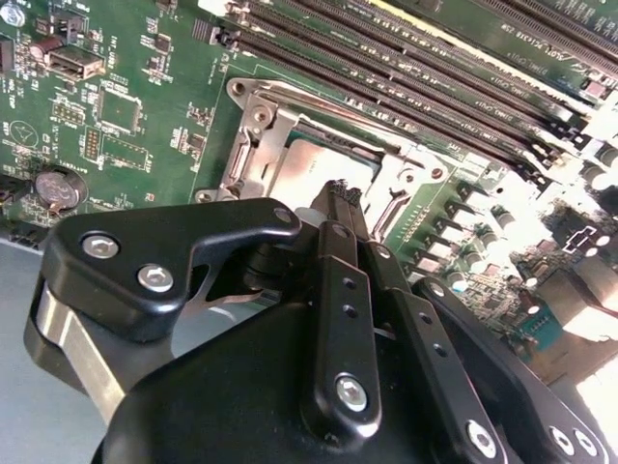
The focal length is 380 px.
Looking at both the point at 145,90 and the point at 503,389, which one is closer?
the point at 503,389

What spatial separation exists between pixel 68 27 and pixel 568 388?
28.3 centimetres

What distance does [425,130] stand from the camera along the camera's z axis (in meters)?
0.160

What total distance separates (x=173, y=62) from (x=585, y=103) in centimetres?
15.8

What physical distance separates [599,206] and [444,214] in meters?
0.072

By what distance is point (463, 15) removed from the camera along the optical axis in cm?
13.8

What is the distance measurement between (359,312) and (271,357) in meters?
0.023

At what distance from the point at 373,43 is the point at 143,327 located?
0.125 m

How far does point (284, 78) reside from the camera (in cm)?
15.3

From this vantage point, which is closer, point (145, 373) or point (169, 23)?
point (145, 373)

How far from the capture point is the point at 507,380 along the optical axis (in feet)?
0.304

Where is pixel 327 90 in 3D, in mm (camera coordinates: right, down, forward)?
(8, -56, 154)

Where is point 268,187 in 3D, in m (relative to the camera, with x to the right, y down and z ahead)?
(-0.018, -0.019, 0.174)

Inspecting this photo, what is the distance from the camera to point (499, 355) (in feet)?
0.324

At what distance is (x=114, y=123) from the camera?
16.7 centimetres

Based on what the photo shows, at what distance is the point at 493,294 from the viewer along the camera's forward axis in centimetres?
21.4

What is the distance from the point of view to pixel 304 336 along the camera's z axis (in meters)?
0.080

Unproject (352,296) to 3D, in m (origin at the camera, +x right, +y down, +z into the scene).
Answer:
(0.010, 0.015, 0.088)

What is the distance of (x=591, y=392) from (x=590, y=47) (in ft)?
0.532

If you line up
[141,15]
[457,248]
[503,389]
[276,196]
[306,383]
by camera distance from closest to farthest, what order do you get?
[306,383] → [503,389] → [141,15] → [276,196] → [457,248]

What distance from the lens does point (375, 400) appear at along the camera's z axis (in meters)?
0.064

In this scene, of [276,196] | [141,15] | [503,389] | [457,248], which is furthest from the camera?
[457,248]
